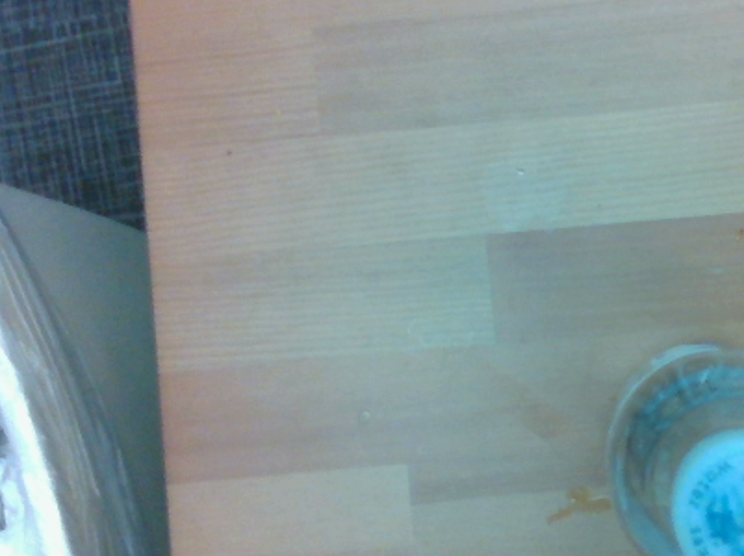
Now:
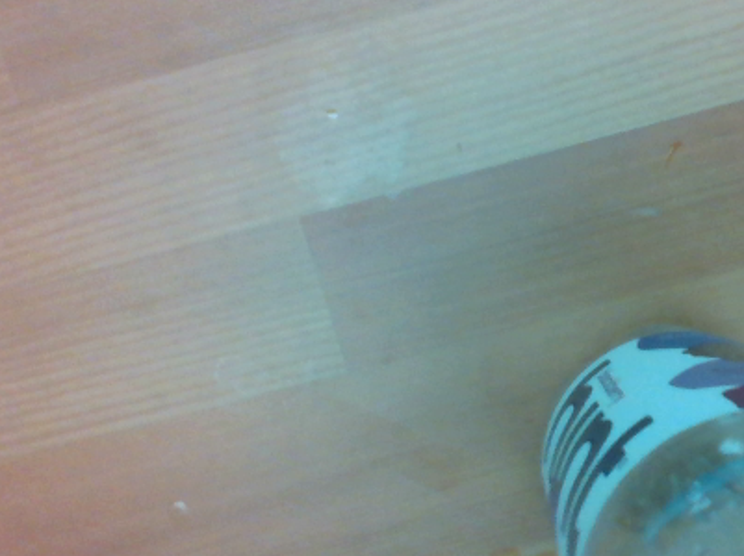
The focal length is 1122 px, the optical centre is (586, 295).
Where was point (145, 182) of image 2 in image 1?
[391, 195]
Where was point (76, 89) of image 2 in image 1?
[360, 129]
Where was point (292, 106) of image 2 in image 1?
[495, 162]
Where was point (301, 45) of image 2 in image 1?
[509, 124]
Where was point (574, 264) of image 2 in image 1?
[662, 297]
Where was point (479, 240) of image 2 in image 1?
[601, 270]
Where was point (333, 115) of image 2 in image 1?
[520, 172]
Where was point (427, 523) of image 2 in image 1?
[530, 458]
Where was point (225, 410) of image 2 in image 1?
[410, 355]
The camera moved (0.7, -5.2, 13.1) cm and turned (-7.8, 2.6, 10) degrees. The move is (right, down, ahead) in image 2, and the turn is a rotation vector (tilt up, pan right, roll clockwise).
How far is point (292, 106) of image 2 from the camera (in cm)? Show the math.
Match in image 1: (495, 162)
Lens distortion: small
With the camera's turn undone = (495, 162) rotated by (7.8, -2.6, -10) degrees = (405, 26)
Shift in x = 405 − 292 = 113 px
Pixels from centre = 405 − 586 = -181 px
Depth = (focal length × move right − pixels from centre × move ahead) ÷ shift = (1122 × 0.7 − (-181) × 13.1) ÷ 113 = (785.4 − (-2371.1)) ÷ 113 = 3156.5 ÷ 113 = 27.9 cm
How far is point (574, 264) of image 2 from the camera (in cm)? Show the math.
Match in image 1: (662, 297)
Lens distortion: small
With the camera's turn undone = (662, 297) rotated by (7.8, -2.6, -10) degrees = (597, 135)
Shift in y = 135 − 264 = -129 px
Pixels from centre = 135 − 295 = -160 px
Depth = (focal length × move down − pixels from centre × move ahead) ÷ shift = (1122 × (-5.2) − (-160) × 13.1) ÷ (-129) = (-5834.4 − (-2096)) ÷ (-129) = -3738.4 ÷ (-129) = 29.0 cm
